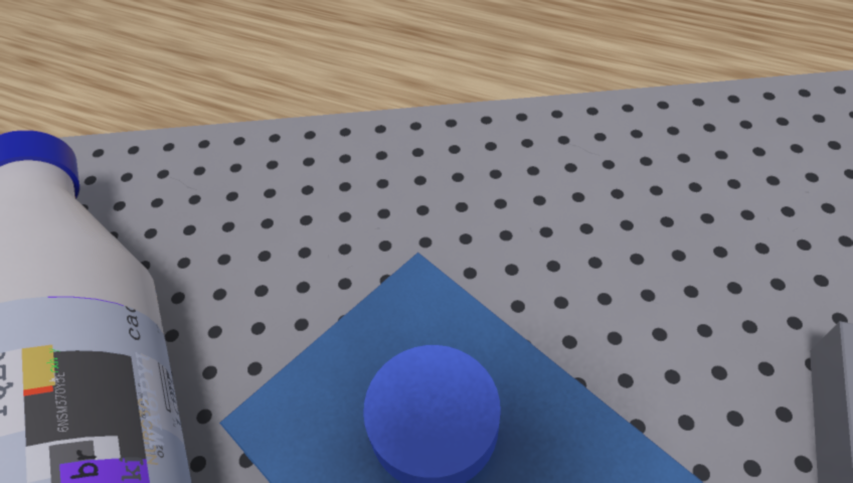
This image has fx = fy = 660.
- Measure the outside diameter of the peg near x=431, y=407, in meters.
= 0.039
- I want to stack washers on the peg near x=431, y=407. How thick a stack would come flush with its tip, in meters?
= 0.014
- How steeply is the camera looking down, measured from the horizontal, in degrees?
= 55
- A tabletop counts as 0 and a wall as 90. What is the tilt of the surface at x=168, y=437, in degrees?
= 80
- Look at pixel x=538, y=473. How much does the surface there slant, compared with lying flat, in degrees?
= 0
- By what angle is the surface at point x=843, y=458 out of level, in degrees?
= 90
